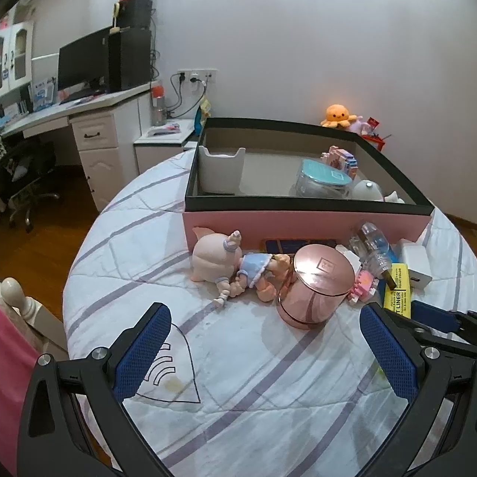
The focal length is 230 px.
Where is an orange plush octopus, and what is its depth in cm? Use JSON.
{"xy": [338, 115], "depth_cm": 110.3}
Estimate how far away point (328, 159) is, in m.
0.312
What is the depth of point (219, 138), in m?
0.352
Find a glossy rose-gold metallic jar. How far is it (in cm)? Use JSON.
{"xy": [319, 279], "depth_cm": 14.2}
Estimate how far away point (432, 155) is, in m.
1.336
